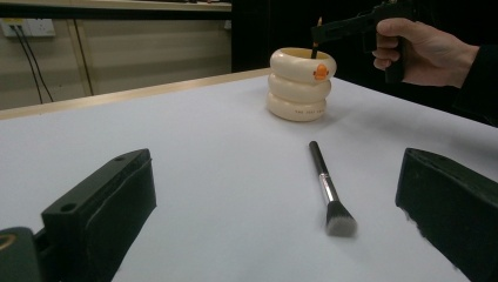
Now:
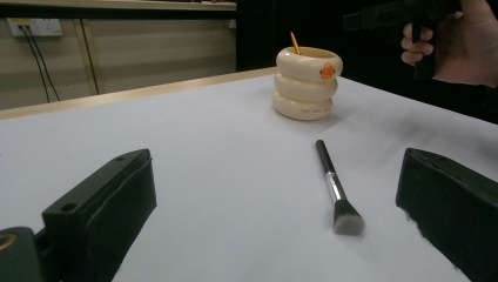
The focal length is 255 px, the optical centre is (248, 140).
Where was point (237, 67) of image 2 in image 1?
[233, 68]
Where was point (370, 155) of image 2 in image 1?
[363, 156]
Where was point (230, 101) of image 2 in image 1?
[225, 102]
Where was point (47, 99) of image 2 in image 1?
[40, 100]
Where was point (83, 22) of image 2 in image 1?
[77, 23]
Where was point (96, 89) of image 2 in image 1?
[91, 90]
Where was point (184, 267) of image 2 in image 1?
[177, 270]
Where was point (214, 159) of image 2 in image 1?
[208, 160]
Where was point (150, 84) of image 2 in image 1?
[146, 84]
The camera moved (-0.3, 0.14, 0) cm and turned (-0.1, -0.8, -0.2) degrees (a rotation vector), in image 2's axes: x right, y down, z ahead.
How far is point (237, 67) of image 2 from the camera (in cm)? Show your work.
In image 1: (233, 68)
Lens distortion: small
Corrected for the turn = (233, 68) rotated by (0.1, 0.8, 0.2) degrees = (237, 68)
Shift in y = 68 - 67 = 1 px, too small to triangulate
Depth ≈ 152.7 cm
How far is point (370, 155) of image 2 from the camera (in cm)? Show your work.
In image 1: (363, 156)
Lens distortion: small
Corrected for the turn = (363, 156) rotated by (0.1, 0.8, 0.2) degrees = (367, 156)
Shift in x = 367 - 370 = -3 px, too small to triangulate
Depth ≈ 33.0 cm
